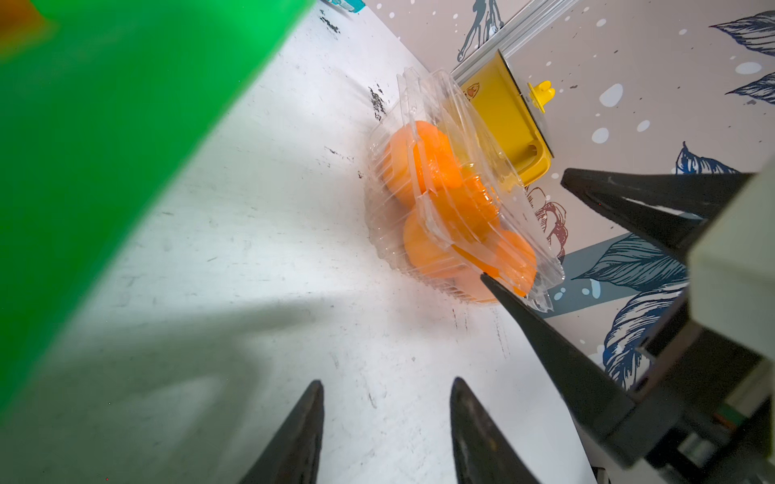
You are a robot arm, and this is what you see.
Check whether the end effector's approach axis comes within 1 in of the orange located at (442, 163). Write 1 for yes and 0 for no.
0
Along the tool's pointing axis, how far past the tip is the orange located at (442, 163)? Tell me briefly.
5.0 in forward.
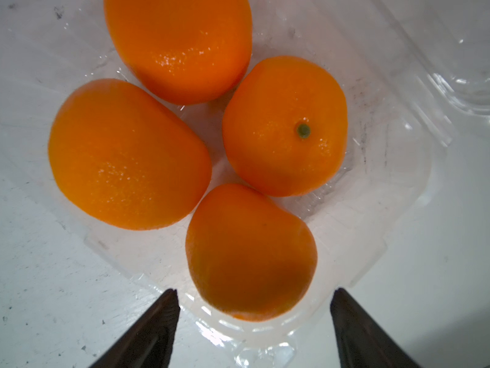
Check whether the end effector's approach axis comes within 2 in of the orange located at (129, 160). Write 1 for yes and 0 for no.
0
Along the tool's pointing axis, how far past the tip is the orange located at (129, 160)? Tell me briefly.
0.7 in forward.
